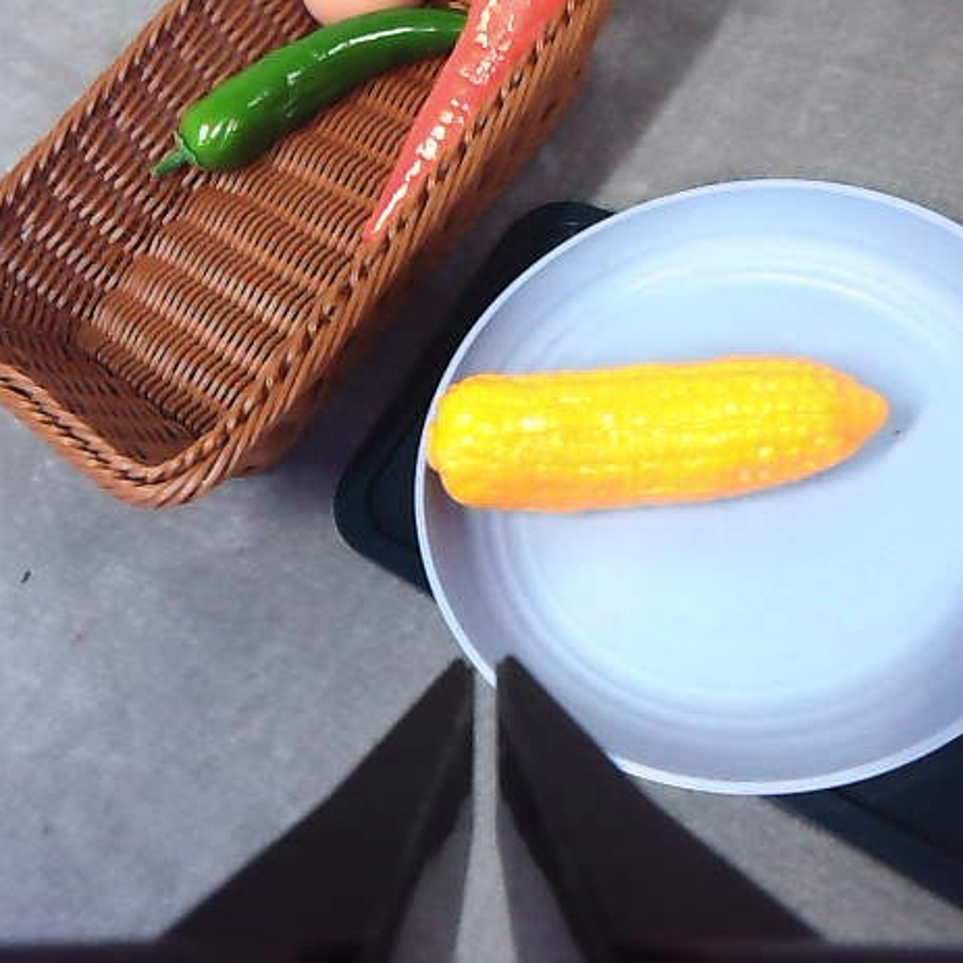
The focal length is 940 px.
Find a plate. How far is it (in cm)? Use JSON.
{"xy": [793, 639], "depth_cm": 27.8}
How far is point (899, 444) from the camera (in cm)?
29.2
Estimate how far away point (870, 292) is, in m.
0.31
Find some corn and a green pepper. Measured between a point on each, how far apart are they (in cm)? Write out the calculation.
Corn: at (568, 441), depth ≈ 27.9 cm
Green pepper: at (229, 125), depth ≈ 39.6 cm
Difference in the image plane ≈ 18.9 cm
Depth difference = 39.6 − 27.9 = 11.7 cm
Distance = √(difference in the image plane² + depth difference²) = √(18.9² + 11.7²) = 22.2 cm
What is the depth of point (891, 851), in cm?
24.8
